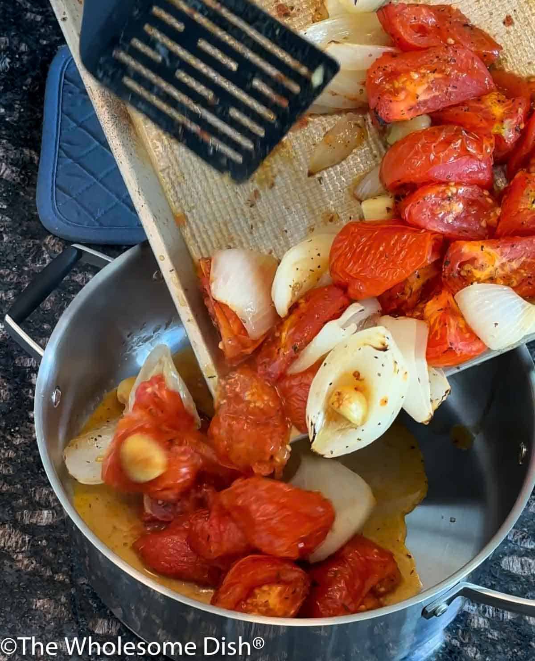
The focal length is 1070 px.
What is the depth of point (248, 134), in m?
0.509
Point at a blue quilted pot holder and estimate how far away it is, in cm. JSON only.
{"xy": [80, 167], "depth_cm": 69.4}
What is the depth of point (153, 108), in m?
0.501
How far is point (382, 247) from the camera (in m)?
0.521
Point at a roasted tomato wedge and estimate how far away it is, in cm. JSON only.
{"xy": [425, 81], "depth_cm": 53.8}
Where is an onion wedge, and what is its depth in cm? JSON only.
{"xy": [356, 393], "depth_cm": 51.3}
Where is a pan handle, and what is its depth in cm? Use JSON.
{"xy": [46, 289], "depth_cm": 59.0}
